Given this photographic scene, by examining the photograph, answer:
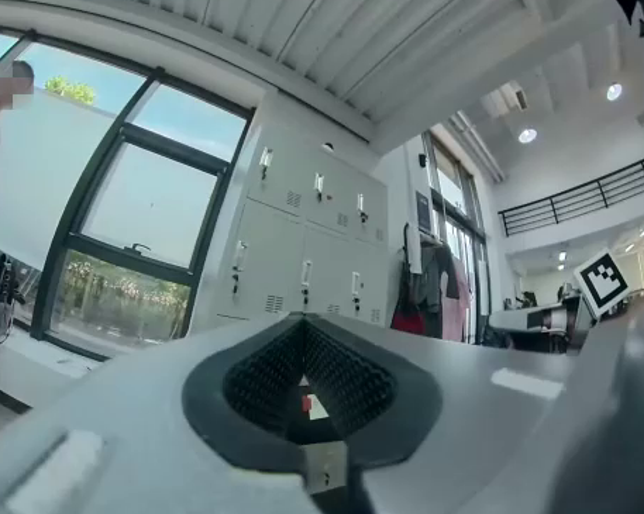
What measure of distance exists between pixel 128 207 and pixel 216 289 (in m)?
1.038

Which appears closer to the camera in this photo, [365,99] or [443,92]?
[443,92]

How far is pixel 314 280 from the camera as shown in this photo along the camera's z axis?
92.8 centimetres

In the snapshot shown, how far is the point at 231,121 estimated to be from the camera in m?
1.507

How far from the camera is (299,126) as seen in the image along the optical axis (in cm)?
154.0

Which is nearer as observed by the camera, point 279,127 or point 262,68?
point 279,127

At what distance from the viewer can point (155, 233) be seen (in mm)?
1145

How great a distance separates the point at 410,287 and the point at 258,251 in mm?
1379

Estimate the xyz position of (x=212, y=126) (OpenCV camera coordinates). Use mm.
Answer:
(-911, -1062, 1396)

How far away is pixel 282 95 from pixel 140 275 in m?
1.803

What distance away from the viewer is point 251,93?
1.397 metres

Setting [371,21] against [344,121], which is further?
[344,121]

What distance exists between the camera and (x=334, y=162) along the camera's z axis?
1083 mm

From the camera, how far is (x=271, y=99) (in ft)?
4.584

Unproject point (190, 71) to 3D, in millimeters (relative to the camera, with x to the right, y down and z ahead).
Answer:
(-1077, -1498, 1126)

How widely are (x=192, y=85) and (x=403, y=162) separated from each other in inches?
98.53

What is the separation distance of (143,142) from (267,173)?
112.8cm

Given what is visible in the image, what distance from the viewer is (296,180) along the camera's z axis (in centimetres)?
92.0

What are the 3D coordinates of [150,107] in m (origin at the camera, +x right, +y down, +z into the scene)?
(-1.355, -1.118, 1.083)

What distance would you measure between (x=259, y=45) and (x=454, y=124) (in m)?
5.025

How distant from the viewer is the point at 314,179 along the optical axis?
98.9 centimetres
